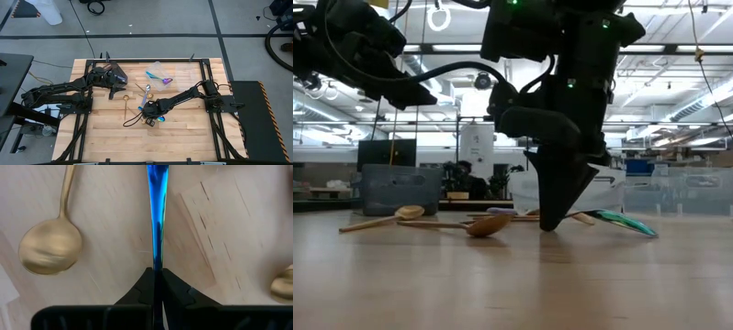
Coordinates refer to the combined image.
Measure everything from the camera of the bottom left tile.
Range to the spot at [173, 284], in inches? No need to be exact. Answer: 3in.
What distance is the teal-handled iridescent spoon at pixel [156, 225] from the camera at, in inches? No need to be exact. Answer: 4in.
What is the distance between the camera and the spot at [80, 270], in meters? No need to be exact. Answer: 0.11m.
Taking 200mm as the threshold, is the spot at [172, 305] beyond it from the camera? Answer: No.
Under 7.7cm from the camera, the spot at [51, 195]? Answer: No.
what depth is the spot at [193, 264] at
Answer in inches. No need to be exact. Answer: 4in.
